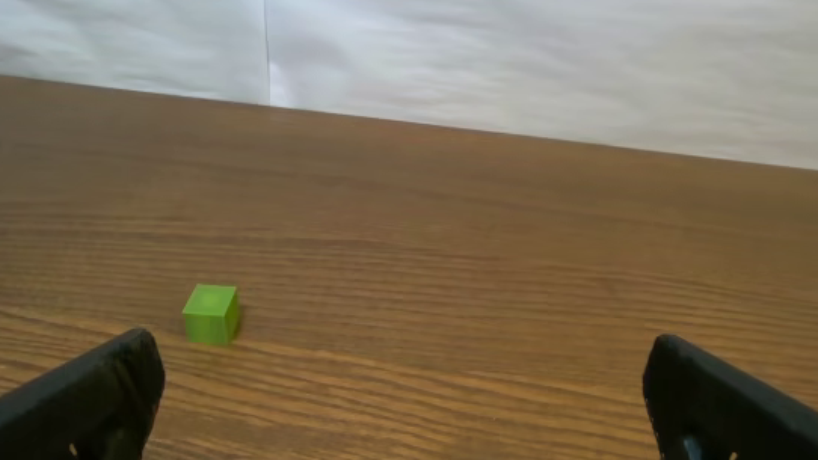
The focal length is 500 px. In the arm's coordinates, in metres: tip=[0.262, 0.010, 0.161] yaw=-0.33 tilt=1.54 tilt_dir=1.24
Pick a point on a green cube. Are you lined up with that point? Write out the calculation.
Green cube: pixel (212, 312)
Where the gripper would land if lowered straight down: below the picture
Error right in the picture ≈ -0.110 m
Error up in the picture ≈ 0.160 m
Picture right, in the arm's axes = (cos(yaw), sin(yaw)) = (cos(-0.33), sin(-0.33)) = (0.946, -0.324)
Picture up, in the arm's axes = (-sin(yaw), cos(yaw)) = (0.324, 0.946)
Move = error right · picture right + error up · picture up = -0.110 · (0.946, -0.324) + 0.160 · (0.324, 0.946) = (-0.052, 0.187) m
Target = tip + move = (0.262, 0.010) + (-0.052, 0.187) = (0.210, 0.197) m
Length of the move = √((-0.052)² + 0.187²) = 0.194 m
Lined up (within 0.02 m)? 0.194 ≥ 0.02, so no
